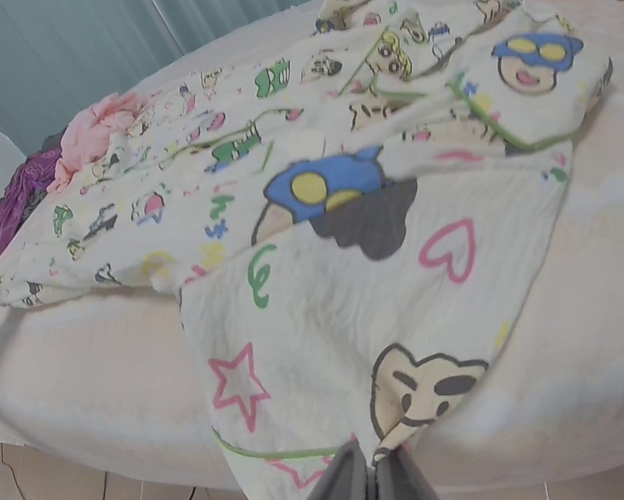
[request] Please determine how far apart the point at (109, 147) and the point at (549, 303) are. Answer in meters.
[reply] 0.569
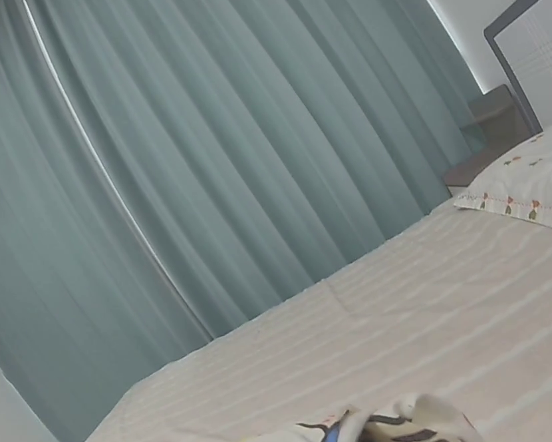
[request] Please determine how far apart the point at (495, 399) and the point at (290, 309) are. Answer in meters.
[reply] 0.829
